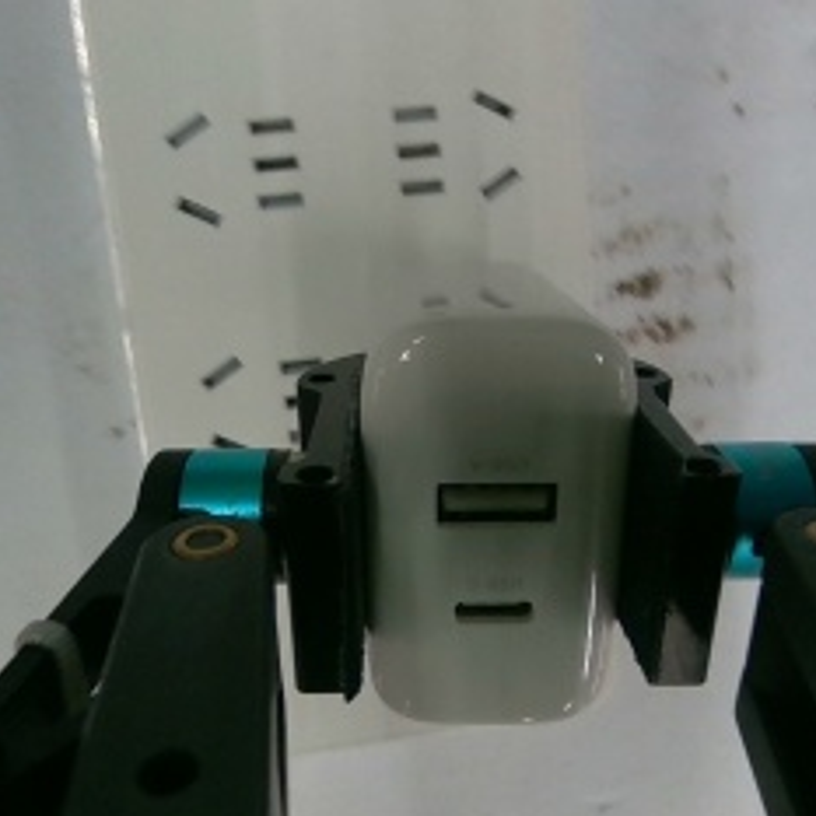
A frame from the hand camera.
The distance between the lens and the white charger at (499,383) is 3.4 inches.
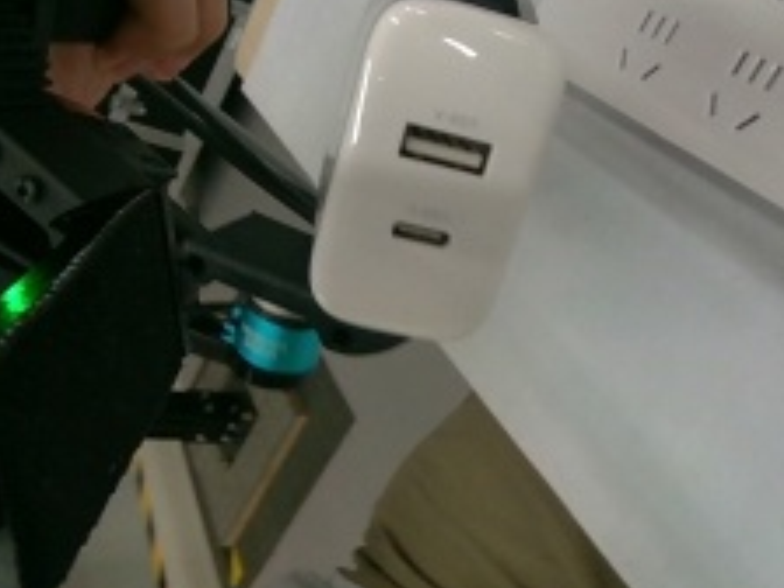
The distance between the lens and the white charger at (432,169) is 4.2 inches.
